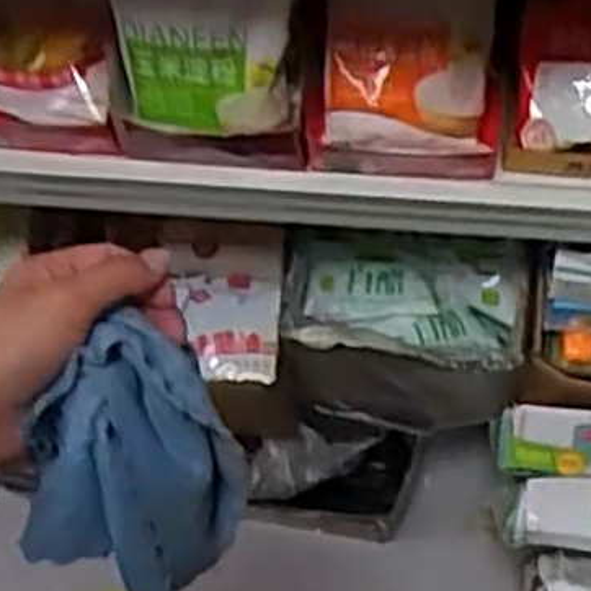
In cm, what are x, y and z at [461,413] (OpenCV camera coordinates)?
(16.7, 12.0, 117.4)

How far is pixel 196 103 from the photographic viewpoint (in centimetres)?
93.1

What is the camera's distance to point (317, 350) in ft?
3.695

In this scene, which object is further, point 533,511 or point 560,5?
point 533,511

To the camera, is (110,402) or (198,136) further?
(198,136)

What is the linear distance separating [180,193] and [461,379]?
323mm

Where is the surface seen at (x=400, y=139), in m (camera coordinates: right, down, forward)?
(0.085, -0.125, 0.946)

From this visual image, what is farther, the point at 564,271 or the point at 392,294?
the point at 392,294

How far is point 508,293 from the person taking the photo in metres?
1.222

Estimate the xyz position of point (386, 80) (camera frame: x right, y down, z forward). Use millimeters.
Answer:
(72, -168, 932)

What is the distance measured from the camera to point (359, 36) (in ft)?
3.227

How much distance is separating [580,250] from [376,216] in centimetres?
18.9

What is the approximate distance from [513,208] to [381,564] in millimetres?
588

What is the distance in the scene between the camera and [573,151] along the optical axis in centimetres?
92.9

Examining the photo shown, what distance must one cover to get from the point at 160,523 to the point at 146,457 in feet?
0.107

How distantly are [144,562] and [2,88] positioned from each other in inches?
23.10

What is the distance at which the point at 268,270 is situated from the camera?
4.264ft

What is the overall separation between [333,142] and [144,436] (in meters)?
0.504

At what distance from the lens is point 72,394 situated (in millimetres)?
490

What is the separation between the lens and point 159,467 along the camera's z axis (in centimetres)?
50.3

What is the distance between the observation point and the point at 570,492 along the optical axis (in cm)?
106.9

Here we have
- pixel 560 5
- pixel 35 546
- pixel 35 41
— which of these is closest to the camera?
pixel 35 546

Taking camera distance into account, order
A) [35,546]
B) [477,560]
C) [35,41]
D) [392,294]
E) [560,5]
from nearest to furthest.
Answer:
[35,546], [560,5], [35,41], [392,294], [477,560]
